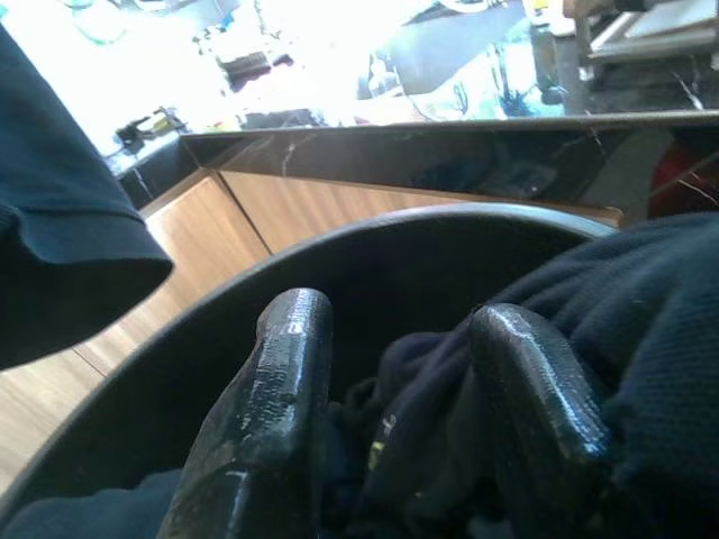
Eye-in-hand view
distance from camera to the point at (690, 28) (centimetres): 37.2
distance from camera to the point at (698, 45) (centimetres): 36.5
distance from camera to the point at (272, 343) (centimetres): 7.2
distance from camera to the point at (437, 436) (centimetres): 11.7
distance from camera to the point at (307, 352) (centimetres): 7.3
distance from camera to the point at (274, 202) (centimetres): 103.6
